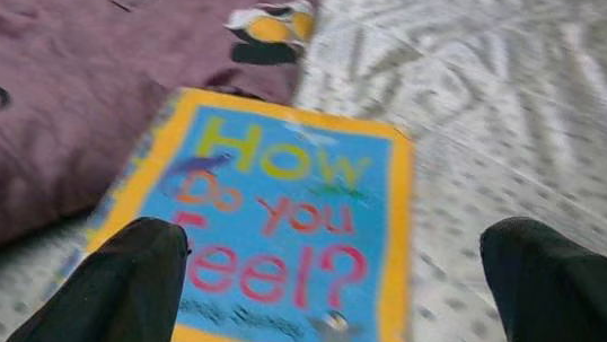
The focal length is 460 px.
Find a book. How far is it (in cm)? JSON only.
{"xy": [287, 196], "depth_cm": 27.1}
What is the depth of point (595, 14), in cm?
49.2
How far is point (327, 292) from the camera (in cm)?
22.9
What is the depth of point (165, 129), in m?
0.30
